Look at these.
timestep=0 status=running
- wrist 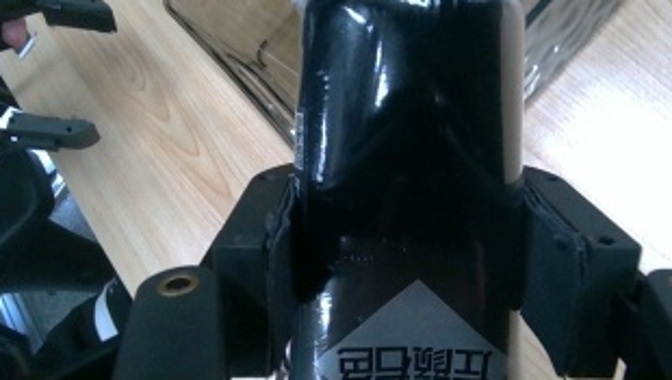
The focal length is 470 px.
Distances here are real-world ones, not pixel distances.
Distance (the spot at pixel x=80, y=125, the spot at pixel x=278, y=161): 10.6 centimeters
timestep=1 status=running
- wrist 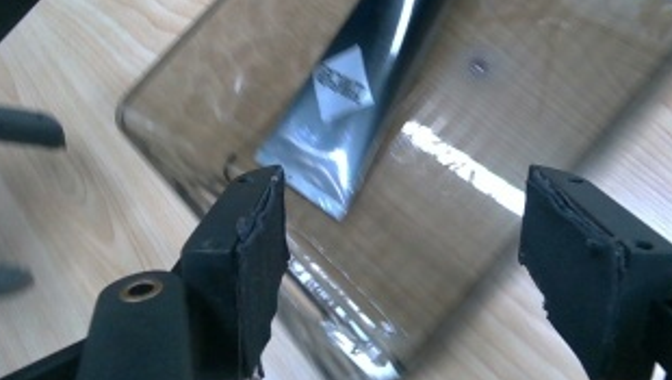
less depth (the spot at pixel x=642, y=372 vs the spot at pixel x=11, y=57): The spot at pixel x=642, y=372
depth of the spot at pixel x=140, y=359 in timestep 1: 5.7 centimeters
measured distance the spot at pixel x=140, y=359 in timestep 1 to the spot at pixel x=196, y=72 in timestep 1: 26.2 centimeters
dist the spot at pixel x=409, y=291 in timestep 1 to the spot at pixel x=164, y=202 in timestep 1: 15.0 centimeters
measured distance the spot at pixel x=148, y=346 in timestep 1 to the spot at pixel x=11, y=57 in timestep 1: 40.0 centimeters
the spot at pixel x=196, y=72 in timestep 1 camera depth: 29.4 centimeters
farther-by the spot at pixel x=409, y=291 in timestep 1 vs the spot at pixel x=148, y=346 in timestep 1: 15.1 centimeters
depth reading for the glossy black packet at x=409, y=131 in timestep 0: 7.6 centimeters
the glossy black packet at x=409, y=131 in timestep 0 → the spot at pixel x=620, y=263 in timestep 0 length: 3.8 centimeters
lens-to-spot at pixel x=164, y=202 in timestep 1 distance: 27.4 centimeters
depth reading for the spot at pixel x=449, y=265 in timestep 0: 7.8 centimeters
